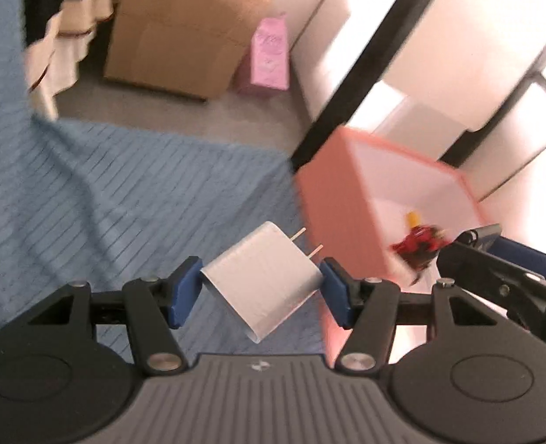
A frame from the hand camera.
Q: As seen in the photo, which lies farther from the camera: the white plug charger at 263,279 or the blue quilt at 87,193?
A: The blue quilt is further.
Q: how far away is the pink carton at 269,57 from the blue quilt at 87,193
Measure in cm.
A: I get 102.9 cm.
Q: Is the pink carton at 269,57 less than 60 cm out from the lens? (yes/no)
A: No.
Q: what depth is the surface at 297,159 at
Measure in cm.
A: Somewhere near 48.7 cm.
